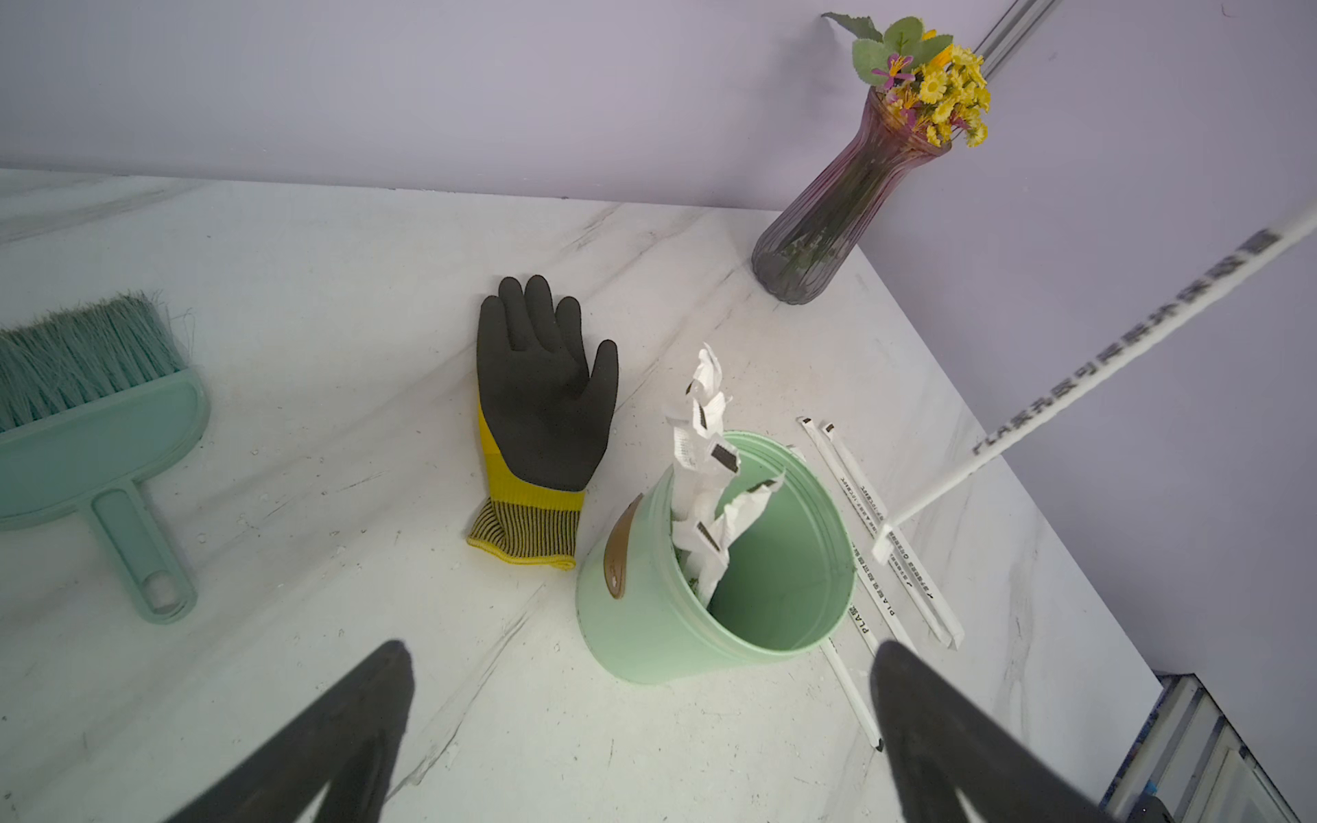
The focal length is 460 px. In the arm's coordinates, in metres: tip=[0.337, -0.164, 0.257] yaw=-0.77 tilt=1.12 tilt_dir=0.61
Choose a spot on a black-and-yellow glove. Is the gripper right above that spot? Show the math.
Black-and-yellow glove: at (546, 404)
Where the gripper would land: (500, 724)
Gap right in the picture ≈ -0.003 m
Gap up in the picture ≈ 0.202 m
Picture right, in the arm's axes = (cos(yaw), sin(yaw)) = (cos(-0.77), sin(-0.77)) = (0.718, -0.696)
Picture up, in the arm's axes = (-sin(yaw), cos(yaw)) = (0.696, 0.718)
Move = gap right × picture right + gap up × picture up = -0.003 × (0.718, -0.696) + 0.202 × (0.696, 0.718) = (0.138, 0.147) m
Goal = tip + move = (0.337, -0.164) + (0.138, 0.147) = (0.475, -0.017) m
Distance to move = √(0.138² + 0.147²) = 0.202 m
Lined up (within 0.02 m)? 0.202 ≥ 0.02, so no
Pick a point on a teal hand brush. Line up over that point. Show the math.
Teal hand brush: at (103, 398)
Where the gripper would land: (500, 724)
Gap right in the picture ≈ -0.254 m
Gap up in the picture ≈ 0.145 m
Picture right, in the arm's axes = (cos(yaw), sin(yaw)) = (cos(-0.77), sin(-0.77)) = (0.718, -0.696)
Picture up, in the arm's axes = (-sin(yaw), cos(yaw)) = (0.696, 0.718)
Move = gap right × picture right + gap up × picture up = -0.254 × (0.718, -0.696) + 0.145 × (0.696, 0.718) = (-0.081, 0.281) m
Goal = tip + move = (0.337, -0.164) + (-0.081, 0.281) = (0.256, 0.117) m
Distance to move = √((-0.081)² + 0.281²) = 0.292 m
Lined up already (within 0.02 m)? 0.292 ≥ 0.02, so no
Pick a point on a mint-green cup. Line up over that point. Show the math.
Mint-green cup: at (651, 632)
Where the gripper would land: (500, 724)
Gap right in the picture ≈ 0.056 m
Gap up in the picture ≈ 0.033 m
Picture right, in the arm's axes = (cos(yaw), sin(yaw)) = (cos(-0.77), sin(-0.77)) = (0.718, -0.696)
Picture up, in the arm's axes = (-sin(yaw), cos(yaw)) = (0.696, 0.718)
Move = gap right × picture right + gap up × picture up = 0.056 × (0.718, -0.696) + 0.033 × (0.696, 0.718) = (0.063, -0.015) m
Goal = tip + move = (0.337, -0.164) + (0.063, -0.015) = (0.400, -0.179) m
Distance to move = √(0.063² + (-0.015)²) = 0.065 m
Lined up already (within 0.02 m)? 0.065 ≥ 0.02, so no
